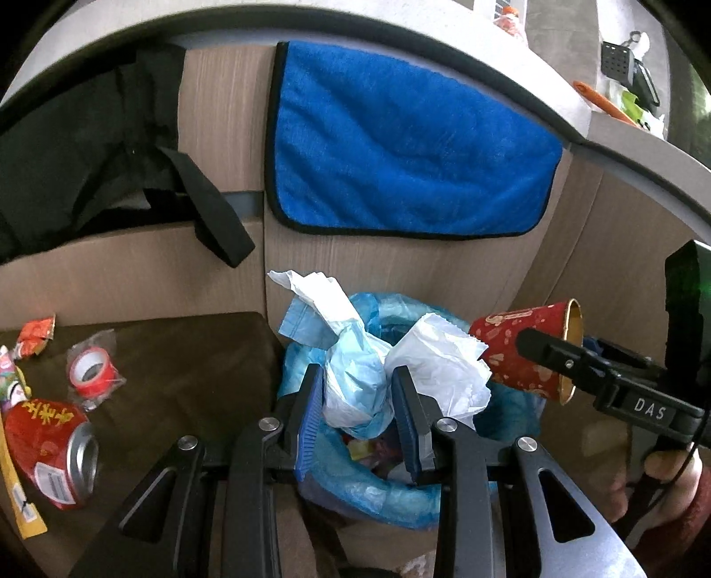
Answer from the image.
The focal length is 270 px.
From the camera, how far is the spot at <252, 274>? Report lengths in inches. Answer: That's 10.0 inches.
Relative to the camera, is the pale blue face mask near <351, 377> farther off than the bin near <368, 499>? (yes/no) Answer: no
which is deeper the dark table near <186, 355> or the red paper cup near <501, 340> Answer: The more distant is the dark table.
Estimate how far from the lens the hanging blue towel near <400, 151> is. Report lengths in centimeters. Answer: Close to 20.8 centimeters.
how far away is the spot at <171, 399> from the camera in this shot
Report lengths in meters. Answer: I'd say 0.178 meters.
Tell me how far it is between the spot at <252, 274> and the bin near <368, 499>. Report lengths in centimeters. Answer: Around 21.9 centimeters, point to point.
